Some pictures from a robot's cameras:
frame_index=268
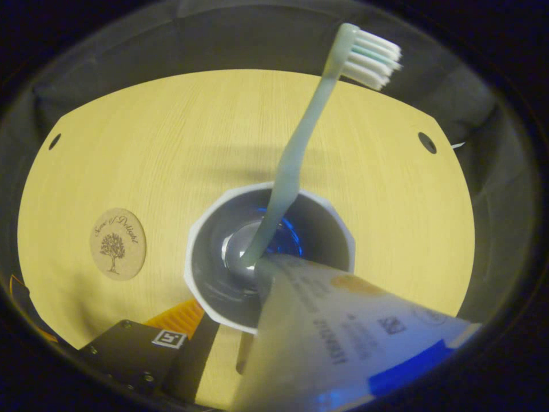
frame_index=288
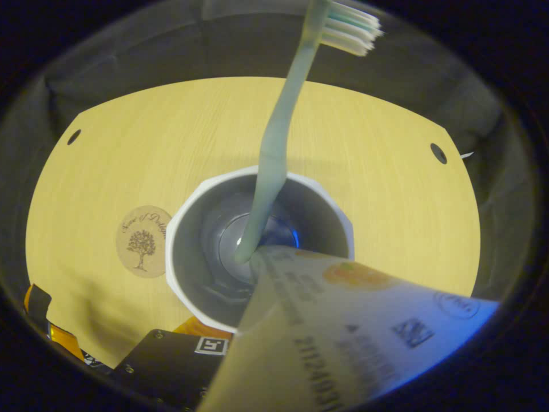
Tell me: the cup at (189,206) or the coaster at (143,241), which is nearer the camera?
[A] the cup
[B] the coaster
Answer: A
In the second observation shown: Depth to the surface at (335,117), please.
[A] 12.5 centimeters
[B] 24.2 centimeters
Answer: B
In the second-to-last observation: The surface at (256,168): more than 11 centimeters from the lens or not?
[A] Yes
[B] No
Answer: A
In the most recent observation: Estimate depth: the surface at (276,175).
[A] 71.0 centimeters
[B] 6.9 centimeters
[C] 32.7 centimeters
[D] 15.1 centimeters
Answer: B
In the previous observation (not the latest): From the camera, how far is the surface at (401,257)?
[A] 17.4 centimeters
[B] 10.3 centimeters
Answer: A
